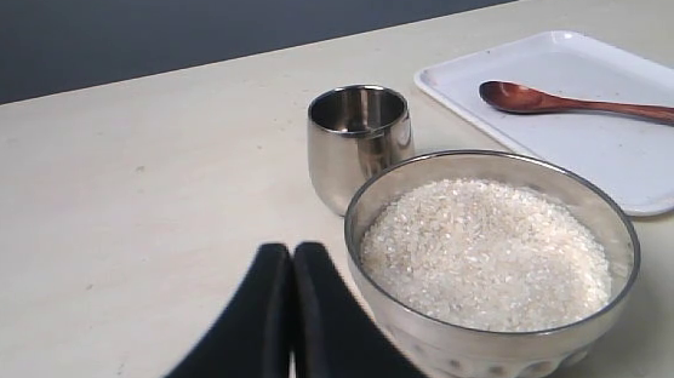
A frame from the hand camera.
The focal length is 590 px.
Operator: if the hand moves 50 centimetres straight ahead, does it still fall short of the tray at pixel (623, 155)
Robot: no
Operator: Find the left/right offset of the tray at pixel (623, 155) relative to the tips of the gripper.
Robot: 262 millimetres to the right
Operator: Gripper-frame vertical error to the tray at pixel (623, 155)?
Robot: 112 millimetres down
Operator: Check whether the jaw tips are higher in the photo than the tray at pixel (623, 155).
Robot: no
